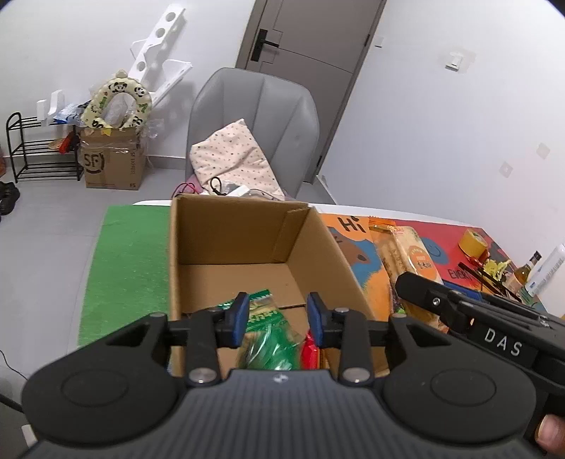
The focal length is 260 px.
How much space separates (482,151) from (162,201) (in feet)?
3.950

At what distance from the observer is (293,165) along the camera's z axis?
952mm

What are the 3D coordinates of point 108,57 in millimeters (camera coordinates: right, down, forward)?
(-1071, -1119, 1093)

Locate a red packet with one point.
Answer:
(310, 350)

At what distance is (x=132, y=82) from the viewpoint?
1.040 metres

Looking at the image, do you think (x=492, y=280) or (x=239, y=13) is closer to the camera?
(x=492, y=280)

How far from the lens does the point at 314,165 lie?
2146 mm

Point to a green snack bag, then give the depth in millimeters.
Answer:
(270,344), 222 millimeters

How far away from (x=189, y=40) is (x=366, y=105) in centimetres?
126.2

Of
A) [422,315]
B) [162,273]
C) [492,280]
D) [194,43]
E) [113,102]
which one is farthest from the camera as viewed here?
[194,43]

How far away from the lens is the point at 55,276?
89.7 cm

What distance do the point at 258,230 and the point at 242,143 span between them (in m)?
0.673

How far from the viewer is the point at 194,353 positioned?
0.228 feet

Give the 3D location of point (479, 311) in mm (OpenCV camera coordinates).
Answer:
(91, 34, 90)

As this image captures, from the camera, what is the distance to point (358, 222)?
0.519 m

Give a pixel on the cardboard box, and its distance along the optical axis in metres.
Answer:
(244,231), 0.298 metres

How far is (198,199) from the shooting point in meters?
0.255

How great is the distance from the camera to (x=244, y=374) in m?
0.060

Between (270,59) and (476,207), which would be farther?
(270,59)

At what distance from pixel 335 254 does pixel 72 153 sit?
1910mm
